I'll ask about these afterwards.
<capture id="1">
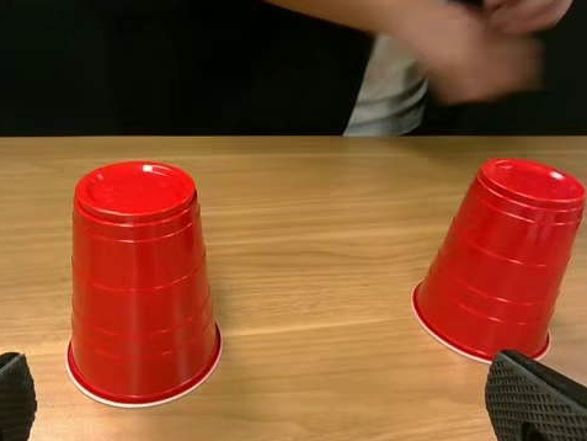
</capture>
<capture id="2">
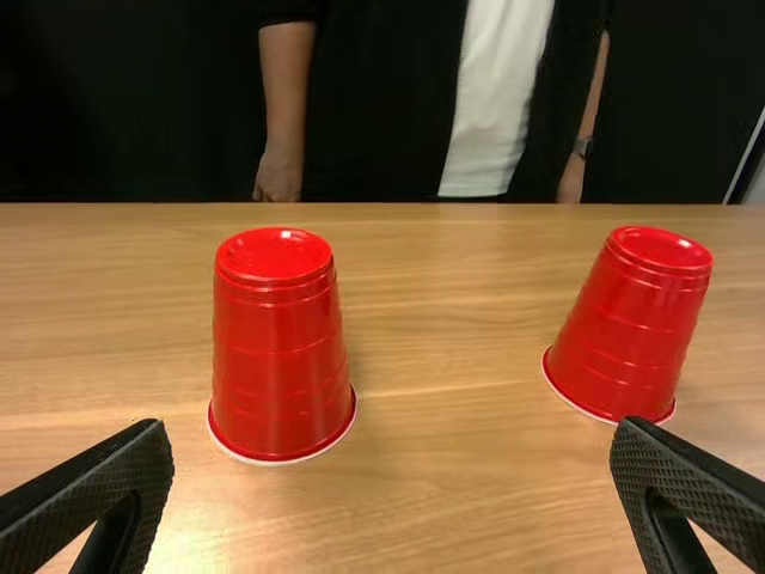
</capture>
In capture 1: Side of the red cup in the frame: right.
